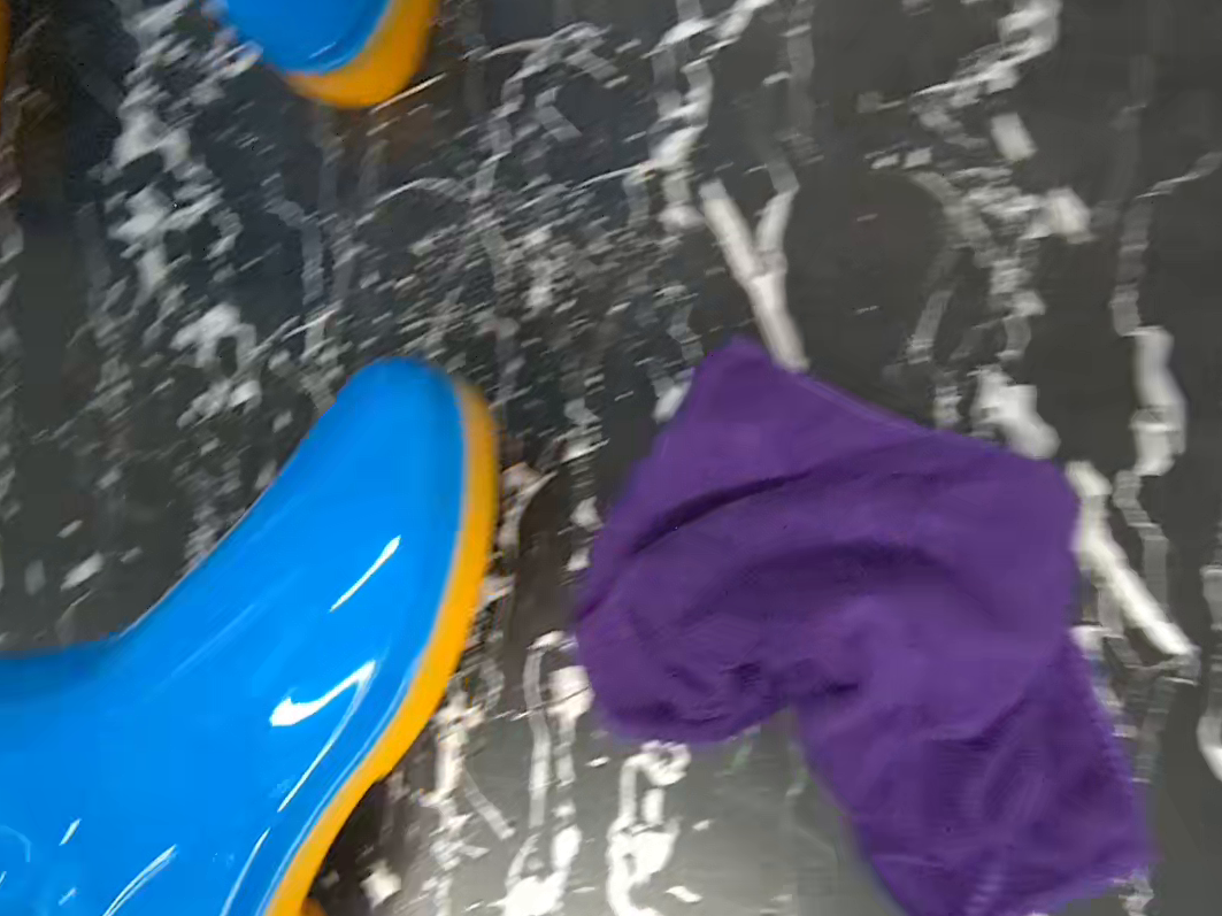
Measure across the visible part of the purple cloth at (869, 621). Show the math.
Real size ≈ 21.0 cm
Edges: (639, 466), (1136, 802)
Size in pixels = sqrt((1136 - 639)^2 + (802 - 466)^2) = 600 px
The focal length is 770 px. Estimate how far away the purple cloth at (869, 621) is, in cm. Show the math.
Distance from the camera = focal length * real size / size in pixels = 770 * 21.0 / 600 = 26.9 cm
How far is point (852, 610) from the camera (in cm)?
24.5
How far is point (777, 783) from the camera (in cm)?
28.5
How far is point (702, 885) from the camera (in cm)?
28.3
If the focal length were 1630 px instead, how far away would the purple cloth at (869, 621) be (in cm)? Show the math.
Distance from the camera = focal length * real size / size in pixels = 1630 * 21.0 / 600 = 57.0 cm
